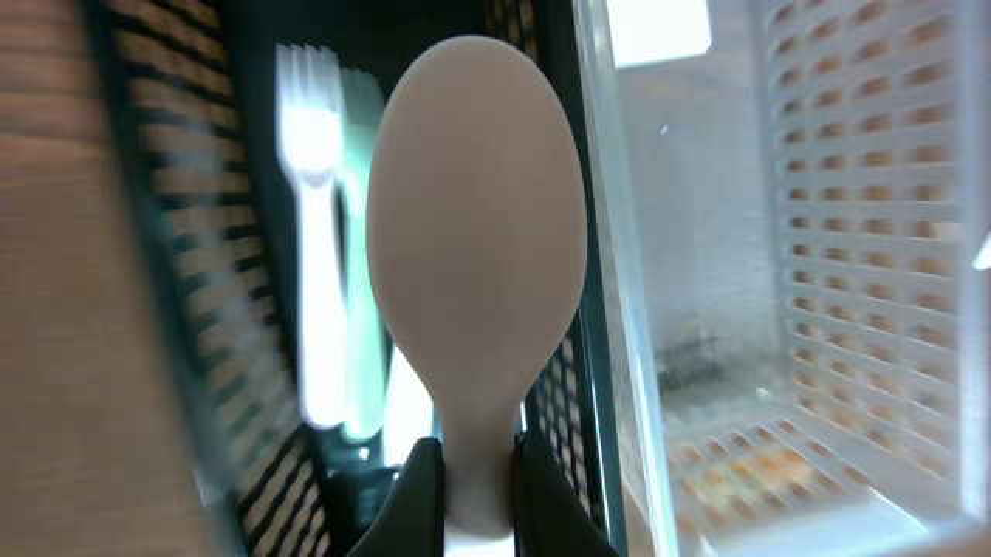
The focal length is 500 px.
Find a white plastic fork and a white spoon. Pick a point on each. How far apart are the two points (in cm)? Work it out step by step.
White plastic fork: pixel (307, 71), depth ~ 20.4 cm
White spoon: pixel (476, 200), depth ~ 7.5 cm
Difference in the image plane ~ 10.5 cm
Depth difference = 20.4 - 7.5 = 12.9 cm
Straight-line distance = sqrt(difference in the image plane**2 + depth difference**2) = sqrt(10.5**2 + 12.9**2) = 16.6 cm
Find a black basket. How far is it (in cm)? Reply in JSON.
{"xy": [211, 217], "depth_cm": 16.8}
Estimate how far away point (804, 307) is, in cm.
24.1
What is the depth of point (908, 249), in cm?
18.6
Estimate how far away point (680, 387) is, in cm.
25.8
